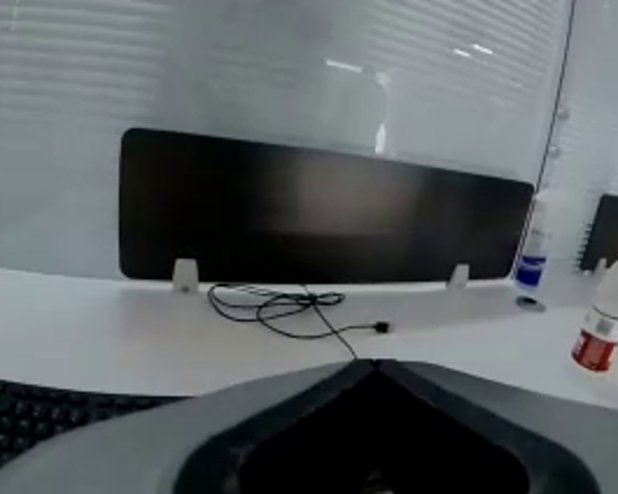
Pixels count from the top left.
[request] What distance separates point (413, 29) from the camera (centimeters)? Reply in plain English.
[reply] 53.1 cm.
[request] Find out if point (75, 390) is farther than 60 cm from the camera
[reply] No
[request] Give the depth of point (502, 50) relative to the camera. Report lengths in centimeters. Reply in plain English.
[reply] 57.5 cm from the camera.
[request] Say which is more distant from the camera: point (556, 238) or point (315, 308). Reply in plain English.
[reply] Point (556, 238).
[request] Is point (89, 294) less than 130 cm away from where the picture was taken?
[reply] Yes
[request] How far away from the viewer does point (327, 138) sit (centimeters)? Reply in plain English.
[reply] Estimated at 57.7 cm.
[request] Estimate the distance that separates point (89, 294) and point (327, 138). Report lengths in centimeters. Reply in plain English.
[reply] 45.7 cm or so.
